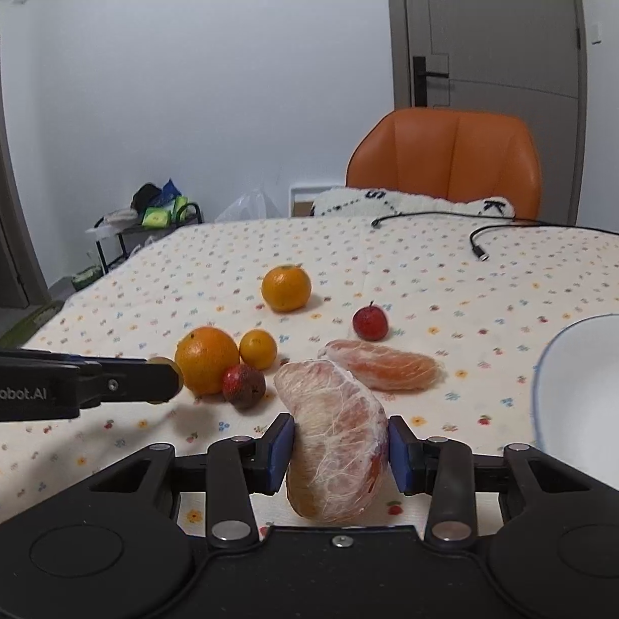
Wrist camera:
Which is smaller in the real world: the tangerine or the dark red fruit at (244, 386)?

dark red fruit

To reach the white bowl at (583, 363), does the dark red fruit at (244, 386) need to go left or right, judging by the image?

right

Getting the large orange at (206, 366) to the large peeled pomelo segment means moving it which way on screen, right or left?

right

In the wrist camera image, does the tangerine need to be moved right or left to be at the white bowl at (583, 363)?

right

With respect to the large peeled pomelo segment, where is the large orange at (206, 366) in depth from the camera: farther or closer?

farther

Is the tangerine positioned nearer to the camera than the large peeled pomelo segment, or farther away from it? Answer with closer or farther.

farther

